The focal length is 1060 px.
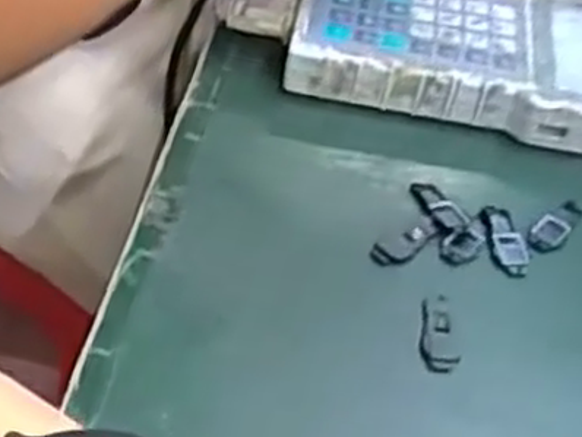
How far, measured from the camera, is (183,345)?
43.8 cm

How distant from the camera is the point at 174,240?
47.2 centimetres

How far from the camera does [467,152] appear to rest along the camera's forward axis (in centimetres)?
54.8

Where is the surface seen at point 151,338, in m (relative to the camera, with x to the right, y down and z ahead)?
(-0.058, 0.050, 0.438)

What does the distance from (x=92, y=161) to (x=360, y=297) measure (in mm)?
338

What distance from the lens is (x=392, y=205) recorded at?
1.659ft

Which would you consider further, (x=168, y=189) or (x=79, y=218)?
(x=79, y=218)

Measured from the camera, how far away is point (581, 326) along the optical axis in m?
0.469

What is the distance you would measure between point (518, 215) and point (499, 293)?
0.051 metres

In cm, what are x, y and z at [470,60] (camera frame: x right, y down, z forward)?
(9.2, -8.1, 55.9)

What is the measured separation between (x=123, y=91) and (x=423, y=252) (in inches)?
13.91

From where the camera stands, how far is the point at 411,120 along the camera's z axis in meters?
0.552

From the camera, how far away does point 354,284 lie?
474 mm

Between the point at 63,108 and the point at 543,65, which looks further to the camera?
the point at 63,108

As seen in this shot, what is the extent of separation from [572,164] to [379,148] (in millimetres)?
99

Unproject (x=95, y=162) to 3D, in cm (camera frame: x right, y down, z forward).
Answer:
(-13.8, -3.9, 74.9)

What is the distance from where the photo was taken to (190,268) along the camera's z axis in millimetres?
466

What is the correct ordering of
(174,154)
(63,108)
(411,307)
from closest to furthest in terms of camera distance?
(411,307), (174,154), (63,108)

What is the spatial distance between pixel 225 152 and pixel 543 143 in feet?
0.535

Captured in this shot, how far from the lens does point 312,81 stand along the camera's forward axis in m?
0.546

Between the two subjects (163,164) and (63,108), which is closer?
(163,164)

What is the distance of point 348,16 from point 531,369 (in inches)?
8.49

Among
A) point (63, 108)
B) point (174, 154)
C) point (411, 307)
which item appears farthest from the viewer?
point (63, 108)
